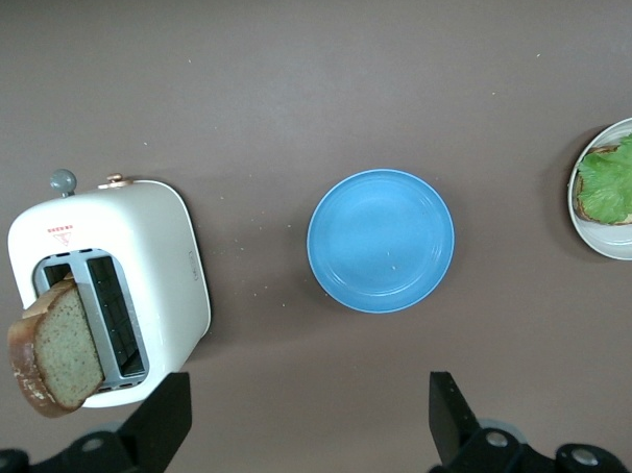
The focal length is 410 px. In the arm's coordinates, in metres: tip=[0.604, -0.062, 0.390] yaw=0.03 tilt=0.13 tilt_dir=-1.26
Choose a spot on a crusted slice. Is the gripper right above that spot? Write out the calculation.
Crusted slice: pixel (52, 353)
Spot straight below the gripper: (318, 213)
Gap right in the image ≈ -0.234 m
Gap up in the image ≈ -0.083 m
Image right, in the arm's axes = (cos(yaw), sin(yaw)) = (cos(0.03), sin(0.03)) = (1.000, 0.030)
Image up, in the arm's axes = (-sin(yaw), cos(yaw)) = (-0.030, 1.000)
Move = gap right · image right + gap up · image up = -0.234 · (1.000, 0.030) + (-0.083) · (-0.030, 1.000) = (-0.232, -0.090) m
New position = tip + move = (0.604, -0.062) + (-0.232, -0.090) = (0.372, -0.152) m
Distance to move = √((-0.232)² + (-0.090)²) = 0.249 m
Lined up (within 0.02 m)? 0.249 ≥ 0.02, so no
